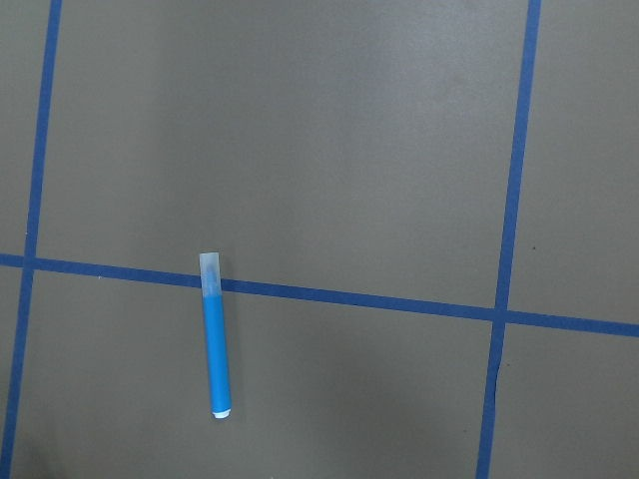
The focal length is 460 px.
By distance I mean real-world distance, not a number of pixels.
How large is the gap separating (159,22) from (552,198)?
1.169 feet

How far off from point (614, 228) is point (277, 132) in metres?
0.283

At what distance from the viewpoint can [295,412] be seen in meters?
0.378

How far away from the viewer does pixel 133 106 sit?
388mm

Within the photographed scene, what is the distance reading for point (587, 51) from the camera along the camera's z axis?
37.0 cm

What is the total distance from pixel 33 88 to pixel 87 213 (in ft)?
0.388

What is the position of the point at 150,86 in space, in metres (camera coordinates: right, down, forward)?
(-0.143, -0.128, 0.388)

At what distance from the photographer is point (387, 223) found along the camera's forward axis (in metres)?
0.376

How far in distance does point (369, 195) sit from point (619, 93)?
21.6 centimetres

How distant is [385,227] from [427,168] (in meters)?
0.059

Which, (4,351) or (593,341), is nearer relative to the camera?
(593,341)

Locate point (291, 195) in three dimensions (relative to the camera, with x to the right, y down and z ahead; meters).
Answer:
(-0.024, -0.035, 0.380)

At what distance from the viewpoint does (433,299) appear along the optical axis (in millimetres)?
373

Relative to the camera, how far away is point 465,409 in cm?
37.1

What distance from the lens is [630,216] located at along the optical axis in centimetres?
36.6

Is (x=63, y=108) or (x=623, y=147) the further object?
(x=63, y=108)

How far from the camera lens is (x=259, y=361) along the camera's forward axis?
0.380 meters

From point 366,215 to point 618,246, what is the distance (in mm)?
202

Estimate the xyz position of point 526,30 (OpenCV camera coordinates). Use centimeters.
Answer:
(16.8, -16.8, 37.3)

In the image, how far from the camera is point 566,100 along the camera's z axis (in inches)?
14.57
